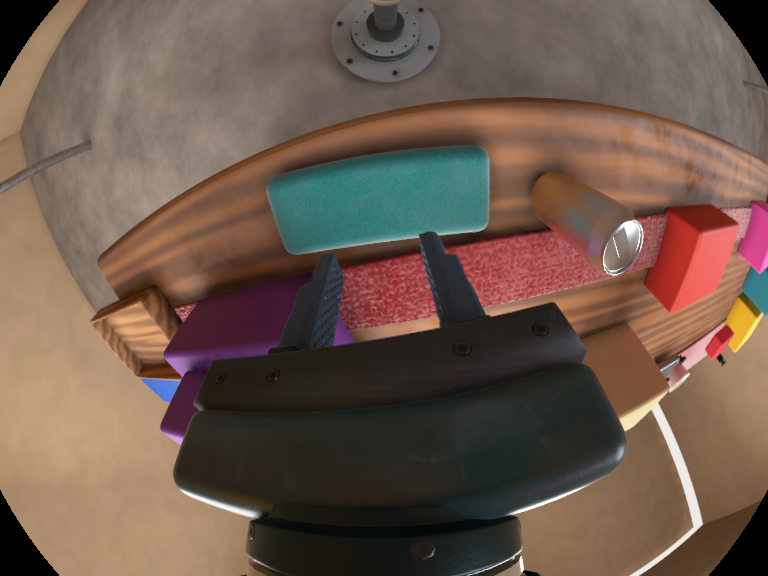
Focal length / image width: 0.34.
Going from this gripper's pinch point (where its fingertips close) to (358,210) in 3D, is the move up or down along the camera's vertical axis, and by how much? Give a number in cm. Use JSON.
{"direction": "up", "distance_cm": 5.4}

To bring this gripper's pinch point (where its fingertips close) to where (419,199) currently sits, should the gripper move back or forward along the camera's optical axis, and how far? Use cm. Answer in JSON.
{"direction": "forward", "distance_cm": 7.7}

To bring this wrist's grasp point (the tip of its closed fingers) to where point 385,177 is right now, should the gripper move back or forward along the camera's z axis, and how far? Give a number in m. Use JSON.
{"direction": "forward", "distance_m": 0.065}

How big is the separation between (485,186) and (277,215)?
0.666 ft

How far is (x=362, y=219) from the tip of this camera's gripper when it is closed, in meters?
0.103

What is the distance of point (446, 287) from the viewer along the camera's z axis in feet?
0.322

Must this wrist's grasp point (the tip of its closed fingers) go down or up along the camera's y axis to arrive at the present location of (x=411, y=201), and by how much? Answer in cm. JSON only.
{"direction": "up", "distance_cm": 6.2}

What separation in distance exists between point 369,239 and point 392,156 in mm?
84

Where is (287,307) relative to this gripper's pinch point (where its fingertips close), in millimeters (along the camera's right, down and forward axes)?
(-96, 38, 102)

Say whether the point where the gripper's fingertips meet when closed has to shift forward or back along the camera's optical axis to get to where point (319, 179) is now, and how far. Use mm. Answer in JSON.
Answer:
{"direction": "forward", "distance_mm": 66}

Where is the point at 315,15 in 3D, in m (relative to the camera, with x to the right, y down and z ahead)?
(-0.251, -1.000, 0.558)

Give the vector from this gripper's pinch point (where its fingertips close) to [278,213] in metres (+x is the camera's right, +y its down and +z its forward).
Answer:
(-0.101, -0.055, 0.084)

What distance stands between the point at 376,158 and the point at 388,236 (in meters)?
0.077

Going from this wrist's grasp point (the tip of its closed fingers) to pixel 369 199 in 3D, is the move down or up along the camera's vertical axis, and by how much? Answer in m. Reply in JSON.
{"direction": "up", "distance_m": 0.063}

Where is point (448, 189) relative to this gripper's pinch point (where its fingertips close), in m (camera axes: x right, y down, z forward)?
(0.061, -0.072, 0.071)

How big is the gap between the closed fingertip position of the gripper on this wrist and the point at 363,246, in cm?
14.2

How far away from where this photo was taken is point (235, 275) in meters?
0.312

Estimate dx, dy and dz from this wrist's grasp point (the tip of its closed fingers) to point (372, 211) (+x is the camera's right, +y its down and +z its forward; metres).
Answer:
(-0.008, -0.053, 0.085)

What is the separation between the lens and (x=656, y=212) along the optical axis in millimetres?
236

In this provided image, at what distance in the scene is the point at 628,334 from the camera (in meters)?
0.345
